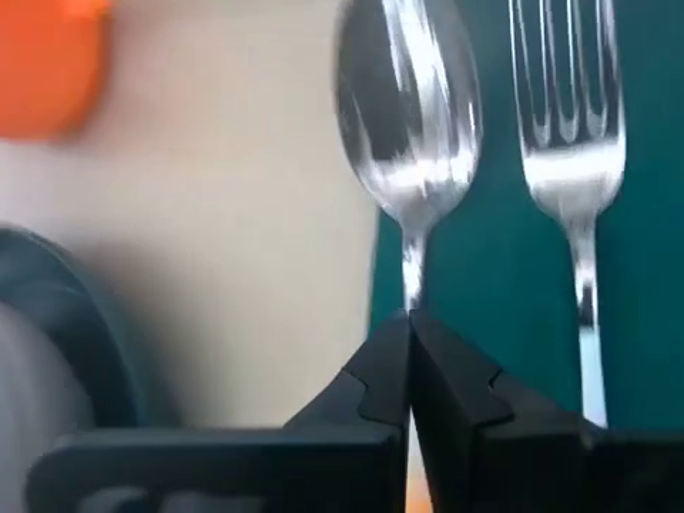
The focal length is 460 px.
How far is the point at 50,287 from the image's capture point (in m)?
0.199

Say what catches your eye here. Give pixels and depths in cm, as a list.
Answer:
- fork [573,116]: 11.2 cm
- spoon [408,106]: 11.8 cm

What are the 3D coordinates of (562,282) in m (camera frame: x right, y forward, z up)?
(0.056, 0.114, -0.007)

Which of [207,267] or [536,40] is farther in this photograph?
[207,267]

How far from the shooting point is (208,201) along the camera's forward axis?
182mm

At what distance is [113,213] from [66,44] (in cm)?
6.9

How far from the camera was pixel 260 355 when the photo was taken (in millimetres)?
167

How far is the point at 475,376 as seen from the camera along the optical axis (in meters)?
0.071

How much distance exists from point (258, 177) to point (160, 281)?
6.1 cm

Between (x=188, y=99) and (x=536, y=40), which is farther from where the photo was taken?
(x=188, y=99)

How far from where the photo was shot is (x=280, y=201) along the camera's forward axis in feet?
0.545

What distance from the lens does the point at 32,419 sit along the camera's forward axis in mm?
155

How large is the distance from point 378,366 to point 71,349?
15.7 cm

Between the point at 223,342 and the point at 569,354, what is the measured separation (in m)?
0.119

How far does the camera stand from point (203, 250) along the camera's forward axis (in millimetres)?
182

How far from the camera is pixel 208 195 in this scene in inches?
7.16

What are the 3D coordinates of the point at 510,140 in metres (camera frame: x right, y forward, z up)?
(0.045, 0.121, 0.031)

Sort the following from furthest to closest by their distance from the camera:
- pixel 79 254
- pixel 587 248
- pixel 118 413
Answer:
pixel 79 254
pixel 118 413
pixel 587 248
